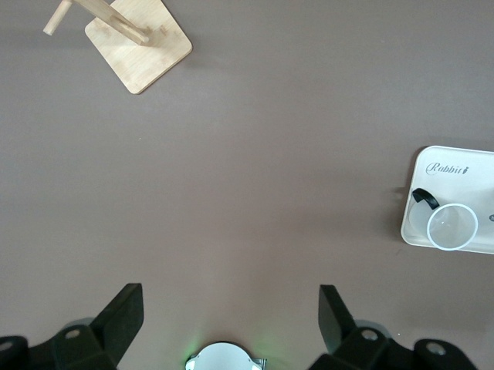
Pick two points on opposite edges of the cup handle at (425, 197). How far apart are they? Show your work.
True span ≈ 5.6 cm
Edge pixels: (412, 192), (439, 204)
Span in pixels = sqrt((439 - 412)^2 + (204 - 192)^2) = 30 px
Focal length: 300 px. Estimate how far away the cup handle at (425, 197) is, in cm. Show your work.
Distance from the camera = focal length * true span / span in pixels = 300 * 5.6 / 30 = 56.0 cm
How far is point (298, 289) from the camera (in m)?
0.699
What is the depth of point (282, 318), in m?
0.715
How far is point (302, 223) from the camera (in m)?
0.667
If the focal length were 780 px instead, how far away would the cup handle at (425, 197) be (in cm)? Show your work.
Distance from the camera = focal length * true span / span in pixels = 780 * 5.6 / 30 = 145.6 cm
